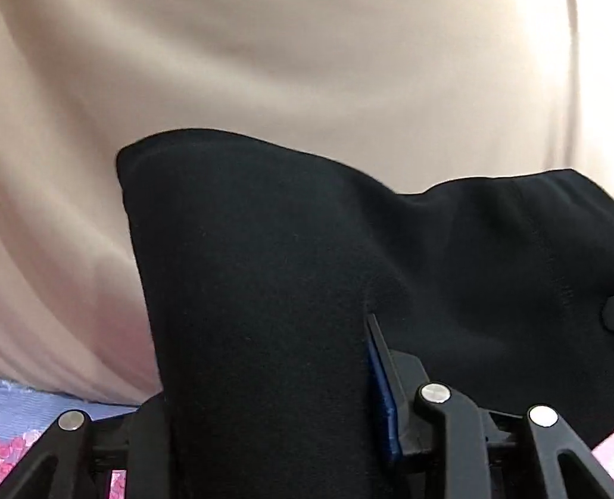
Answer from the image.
What's the extra depth of the beige curtain seen at (x=278, y=21) beyond the spot at pixel (x=324, y=289)?
About 201 millimeters.
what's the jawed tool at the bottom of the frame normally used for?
It is used to grip and hold objects.
Report the depth difference of the spot at pixel (x=80, y=271) with respect to the spot at pixel (x=60, y=167).
About 66 millimeters.
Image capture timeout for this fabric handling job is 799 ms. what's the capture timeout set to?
799 ms
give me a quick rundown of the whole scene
A large piece of black fabric fills the middle and right of the view, over and between the gripper parts at the bottom. Behind it is a big beige cloth with soft folds. Bits of a blue surface and a pink pattern show near the lower left.
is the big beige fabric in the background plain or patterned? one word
Plain
